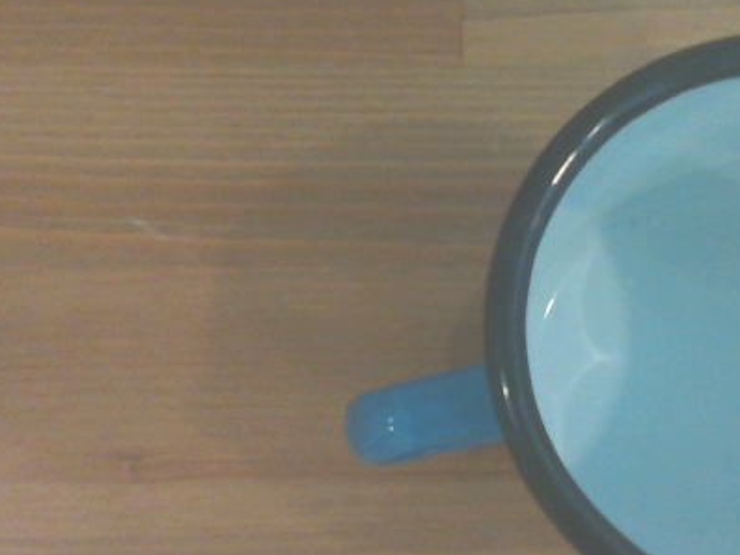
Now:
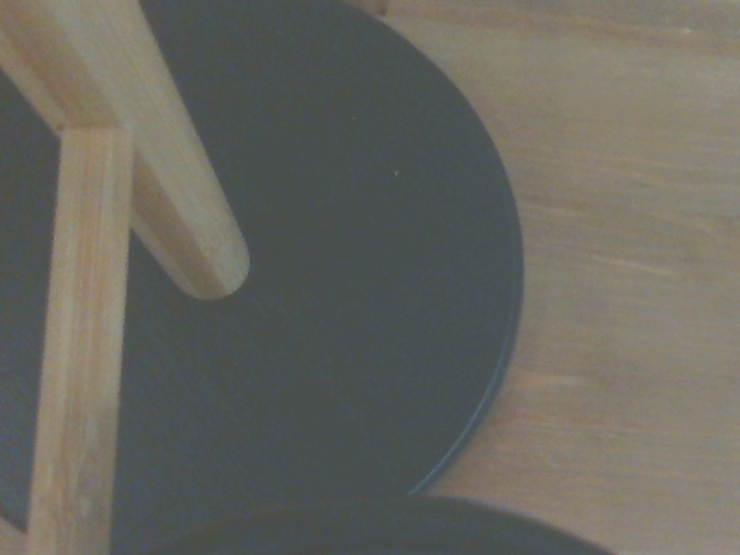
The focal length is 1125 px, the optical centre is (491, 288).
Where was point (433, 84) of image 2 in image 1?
out of view
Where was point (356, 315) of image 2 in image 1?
out of view
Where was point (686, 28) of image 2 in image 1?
out of view
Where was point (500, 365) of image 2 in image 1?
out of view
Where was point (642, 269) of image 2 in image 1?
out of view
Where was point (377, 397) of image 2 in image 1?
out of view
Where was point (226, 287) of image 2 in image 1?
out of view
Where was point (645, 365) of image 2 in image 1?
out of view
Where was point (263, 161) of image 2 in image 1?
out of view
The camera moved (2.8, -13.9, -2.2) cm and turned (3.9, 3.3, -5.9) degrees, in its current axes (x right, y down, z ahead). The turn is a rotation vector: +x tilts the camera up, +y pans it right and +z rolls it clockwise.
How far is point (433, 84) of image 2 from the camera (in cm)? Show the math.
In image 1: out of view, so can't triangulate
Depth ≈ 30.4 cm
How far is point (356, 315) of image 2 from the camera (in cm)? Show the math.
In image 1: out of view, so can't triangulate
Depth ≈ 28.6 cm
